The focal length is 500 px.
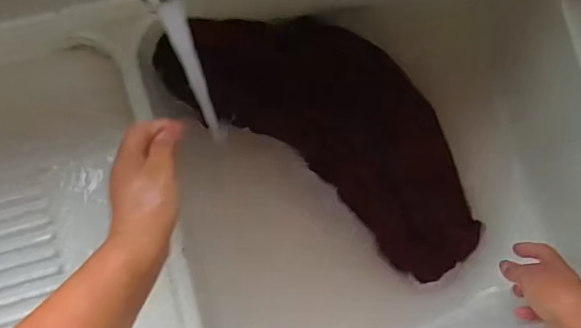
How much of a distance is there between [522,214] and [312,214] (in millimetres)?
287

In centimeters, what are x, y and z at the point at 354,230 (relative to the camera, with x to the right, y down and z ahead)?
(8.0, 8.2, 62.3)

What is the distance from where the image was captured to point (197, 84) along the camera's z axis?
405 millimetres

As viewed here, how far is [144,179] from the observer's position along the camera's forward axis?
0.382 meters

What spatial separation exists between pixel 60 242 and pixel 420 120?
0.435 m

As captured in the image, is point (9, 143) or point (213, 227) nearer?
point (9, 143)

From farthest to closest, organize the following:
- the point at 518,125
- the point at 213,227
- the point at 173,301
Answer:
the point at 518,125, the point at 213,227, the point at 173,301

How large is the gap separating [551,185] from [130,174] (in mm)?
509

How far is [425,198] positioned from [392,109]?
119 mm

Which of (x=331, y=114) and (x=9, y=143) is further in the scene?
(x=331, y=114)

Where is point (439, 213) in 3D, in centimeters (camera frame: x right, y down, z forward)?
(18.6, 6.2, 62.9)

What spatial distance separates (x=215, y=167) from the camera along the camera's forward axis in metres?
0.596

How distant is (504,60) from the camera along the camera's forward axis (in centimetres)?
64.7

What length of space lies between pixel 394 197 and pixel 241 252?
0.199m

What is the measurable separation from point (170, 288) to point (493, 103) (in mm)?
485

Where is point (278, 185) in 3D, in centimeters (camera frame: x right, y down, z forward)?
(-1.4, 2.7, 61.3)

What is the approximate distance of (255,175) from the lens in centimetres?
60.8

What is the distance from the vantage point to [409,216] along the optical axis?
0.618 m

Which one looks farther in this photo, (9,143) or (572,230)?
(572,230)

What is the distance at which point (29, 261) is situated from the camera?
0.504 m

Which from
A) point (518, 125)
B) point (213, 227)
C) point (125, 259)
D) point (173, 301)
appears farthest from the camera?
point (518, 125)

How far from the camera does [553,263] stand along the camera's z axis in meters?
0.531

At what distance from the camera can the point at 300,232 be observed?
2.032ft
